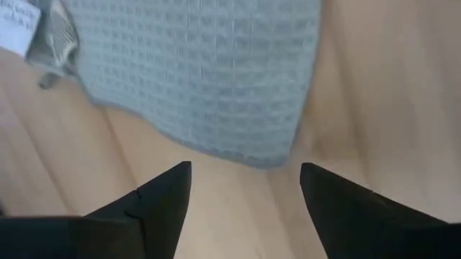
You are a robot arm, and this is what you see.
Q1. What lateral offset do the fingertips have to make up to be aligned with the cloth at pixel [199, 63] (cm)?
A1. 2.6 cm left

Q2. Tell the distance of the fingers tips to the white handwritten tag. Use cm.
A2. 19.5 cm

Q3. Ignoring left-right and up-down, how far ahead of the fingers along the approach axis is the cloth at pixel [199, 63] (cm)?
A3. 3.1 cm

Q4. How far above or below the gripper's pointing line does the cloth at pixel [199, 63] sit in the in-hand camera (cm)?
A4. 4.6 cm up

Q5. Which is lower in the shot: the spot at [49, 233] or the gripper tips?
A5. the spot at [49, 233]

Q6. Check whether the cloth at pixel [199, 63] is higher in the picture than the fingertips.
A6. yes

